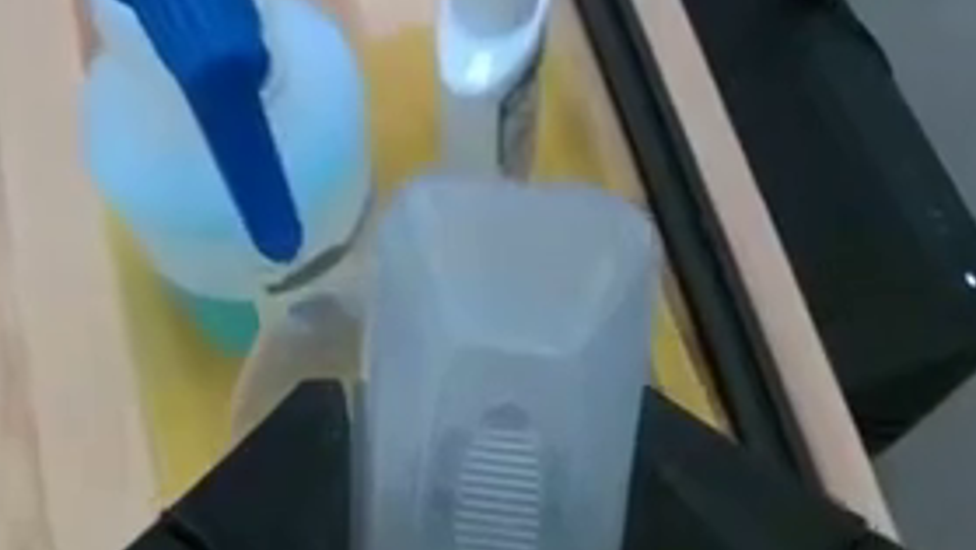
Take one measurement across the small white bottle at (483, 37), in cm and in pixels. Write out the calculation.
Physical span ≈ 3.2 cm
Edges: (440, 35), (545, 42)
Apparent span = sqrt((545 - 440)^2 + (42 - 35)^2) = 105 px
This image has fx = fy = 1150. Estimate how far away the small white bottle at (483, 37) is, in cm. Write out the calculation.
Depth = focal length * physical span / apparent span = 1150 * 3.2 / 105 = 35.0 cm
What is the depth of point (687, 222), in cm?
46.4
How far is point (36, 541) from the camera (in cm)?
45.0
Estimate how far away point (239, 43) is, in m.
0.166
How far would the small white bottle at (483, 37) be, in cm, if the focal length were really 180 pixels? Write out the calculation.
Depth = focal length * physical span / apparent span = 180 * 3.2 / 105 = 5.5 cm
